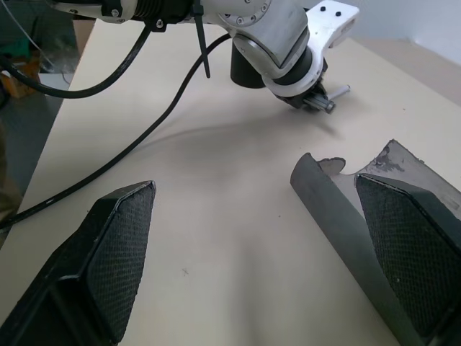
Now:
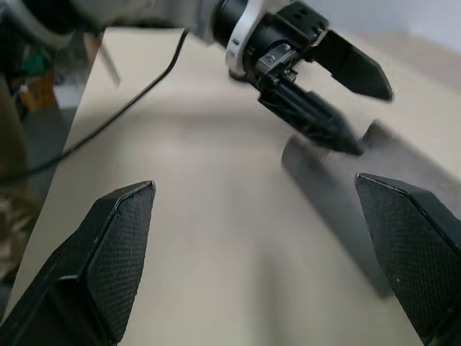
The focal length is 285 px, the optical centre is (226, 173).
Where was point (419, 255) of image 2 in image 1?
on the gripper
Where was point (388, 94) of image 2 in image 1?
moved
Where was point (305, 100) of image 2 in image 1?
moved
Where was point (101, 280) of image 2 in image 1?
on the gripper
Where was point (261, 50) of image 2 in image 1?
moved
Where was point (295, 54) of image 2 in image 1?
moved
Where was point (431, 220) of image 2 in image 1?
on the gripper
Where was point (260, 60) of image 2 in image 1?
moved
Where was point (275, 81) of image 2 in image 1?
moved
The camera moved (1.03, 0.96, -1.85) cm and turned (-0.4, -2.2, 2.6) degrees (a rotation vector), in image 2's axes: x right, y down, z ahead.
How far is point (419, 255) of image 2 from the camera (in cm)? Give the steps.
In image 1: it moves with the camera, so can't triangulate
Estimated depth ≈ 6.8 cm
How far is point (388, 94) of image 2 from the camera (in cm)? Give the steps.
In image 1: it moved, so can't triangulate
Estimated depth ≈ 21.9 cm
